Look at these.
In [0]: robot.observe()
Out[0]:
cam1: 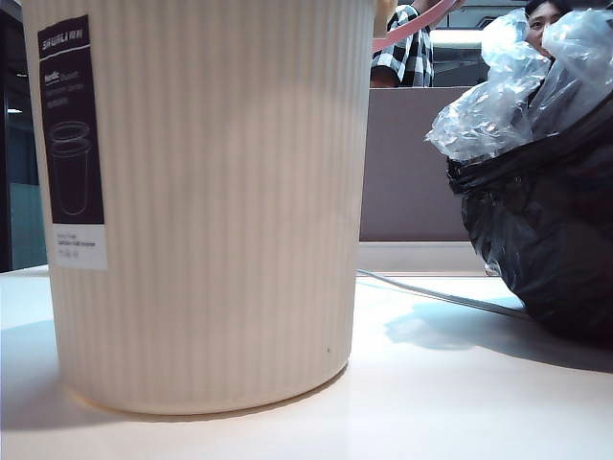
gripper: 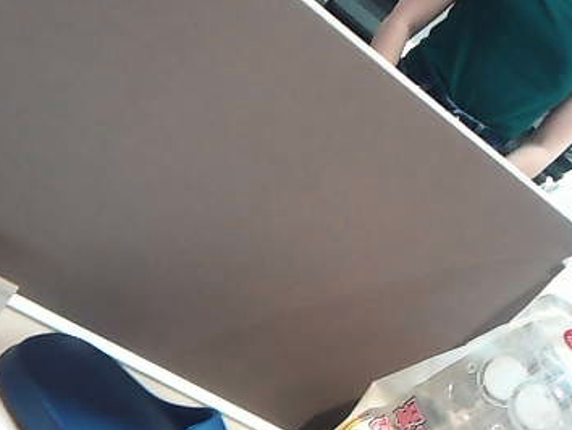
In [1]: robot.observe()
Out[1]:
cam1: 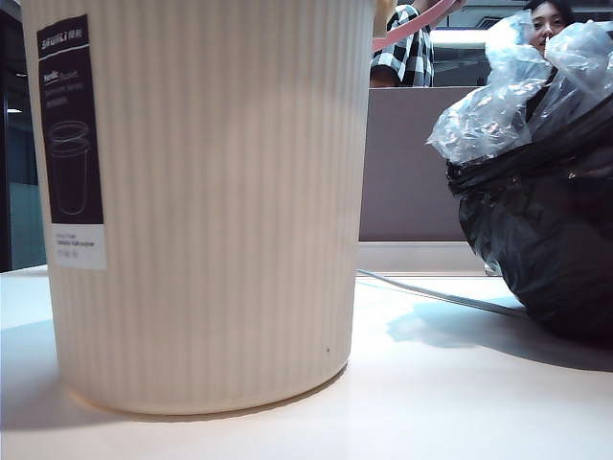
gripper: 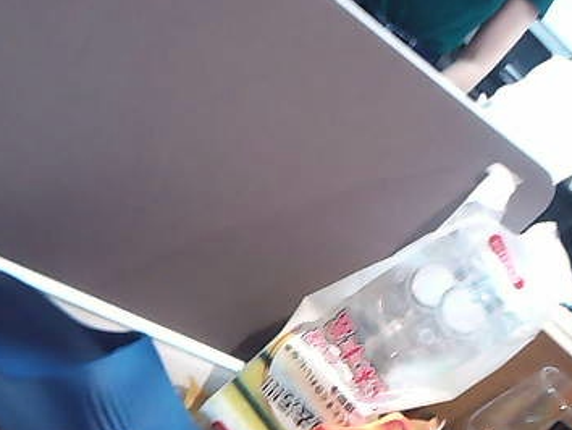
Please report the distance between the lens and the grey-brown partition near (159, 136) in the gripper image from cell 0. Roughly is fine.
533 mm

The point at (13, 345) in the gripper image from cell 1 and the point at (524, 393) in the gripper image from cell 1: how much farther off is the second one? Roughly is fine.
85 mm

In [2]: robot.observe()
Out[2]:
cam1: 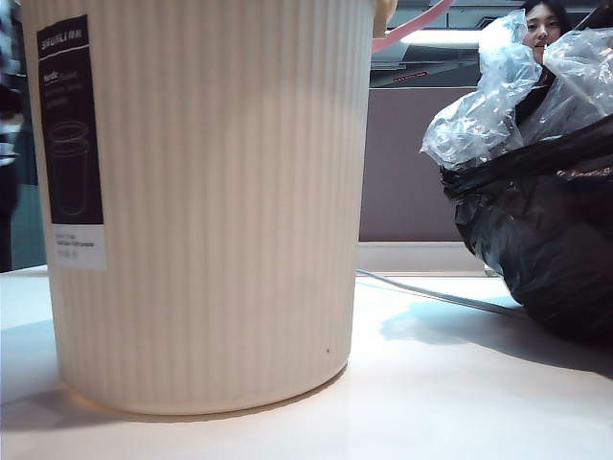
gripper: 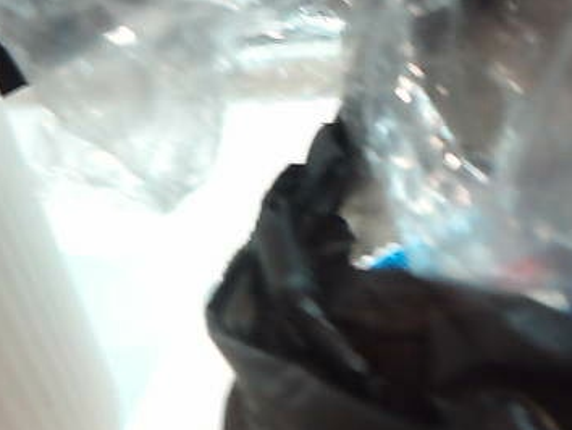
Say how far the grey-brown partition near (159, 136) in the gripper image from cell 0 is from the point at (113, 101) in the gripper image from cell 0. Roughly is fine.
38 mm

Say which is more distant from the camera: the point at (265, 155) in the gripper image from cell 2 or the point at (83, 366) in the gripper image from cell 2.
the point at (265, 155) in the gripper image from cell 2

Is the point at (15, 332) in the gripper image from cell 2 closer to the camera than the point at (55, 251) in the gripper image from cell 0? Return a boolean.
true

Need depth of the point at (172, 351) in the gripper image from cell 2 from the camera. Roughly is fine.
387 mm

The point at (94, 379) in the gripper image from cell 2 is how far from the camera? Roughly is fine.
319 mm

